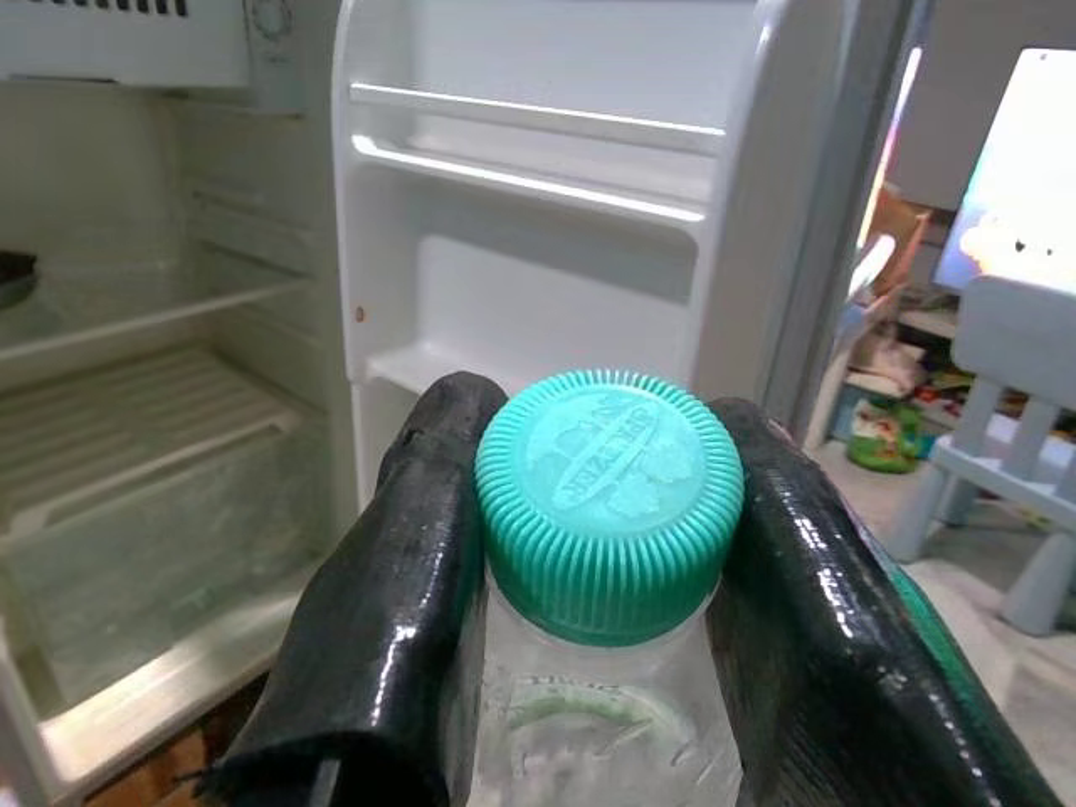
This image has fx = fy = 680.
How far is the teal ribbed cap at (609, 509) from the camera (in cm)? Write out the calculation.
Physical size ≈ 3.2 cm
Opposite edges: (609, 370), (609, 644)
Apparent size = 644 - 370 = 274 px
Depth = focal length · physical size / apparent size = 680 · 3.2 / 274 = 7.9 cm
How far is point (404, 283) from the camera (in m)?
0.628
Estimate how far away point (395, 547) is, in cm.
6.2
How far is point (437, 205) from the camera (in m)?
0.594
